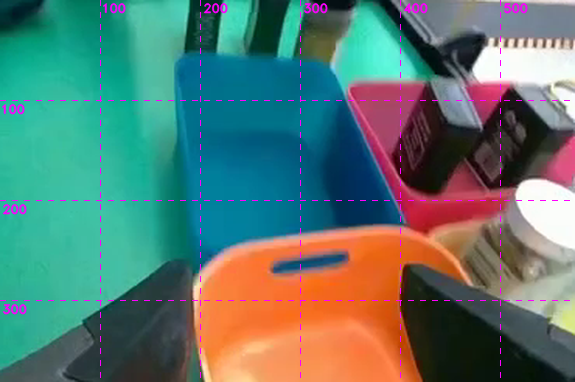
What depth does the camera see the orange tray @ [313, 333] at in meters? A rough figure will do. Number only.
0.31

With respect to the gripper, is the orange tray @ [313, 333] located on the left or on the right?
right

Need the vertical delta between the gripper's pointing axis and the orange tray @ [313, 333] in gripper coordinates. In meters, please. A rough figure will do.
0.13 down

